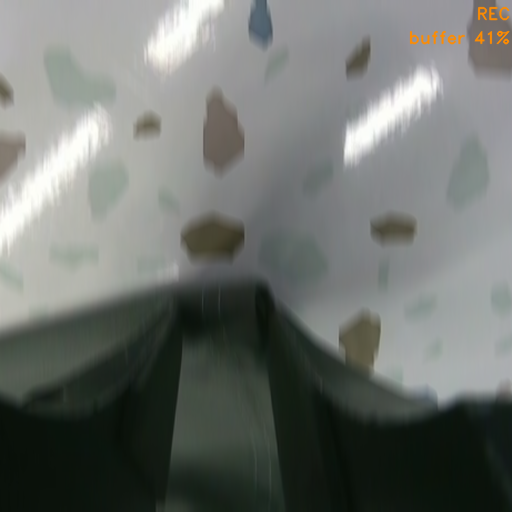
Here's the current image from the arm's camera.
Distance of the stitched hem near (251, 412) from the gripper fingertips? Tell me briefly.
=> 5.0 cm, roughly.
